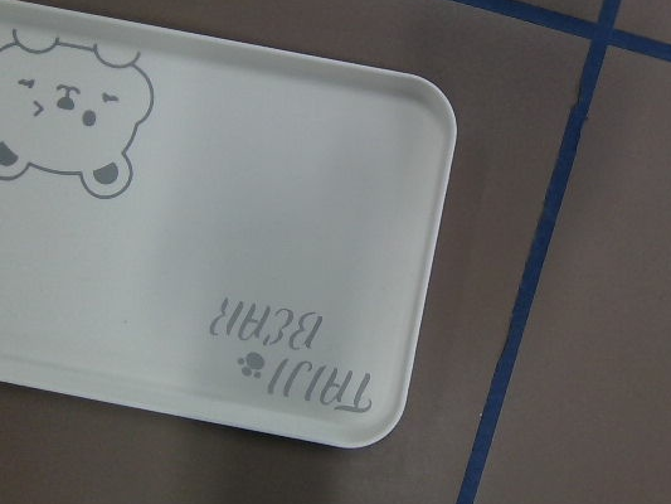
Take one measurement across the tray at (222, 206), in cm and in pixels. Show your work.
Actual size ≈ 22.6 cm
Edge pixels: (163, 411), (233, 41)
Apparent size = sqrt((233 - 163)^2 + (411 - 41)^2) = 377 px
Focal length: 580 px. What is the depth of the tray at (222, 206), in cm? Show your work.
Distance from the camera = focal length * actual size / apparent size = 580 * 22.6 / 377 = 34.8 cm
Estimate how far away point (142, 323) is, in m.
0.354
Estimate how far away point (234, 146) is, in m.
0.352
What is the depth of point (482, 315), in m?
0.354
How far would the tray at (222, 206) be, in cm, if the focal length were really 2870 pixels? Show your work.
Distance from the camera = focal length * actual size / apparent size = 2870 * 22.6 / 377 = 172.0 cm
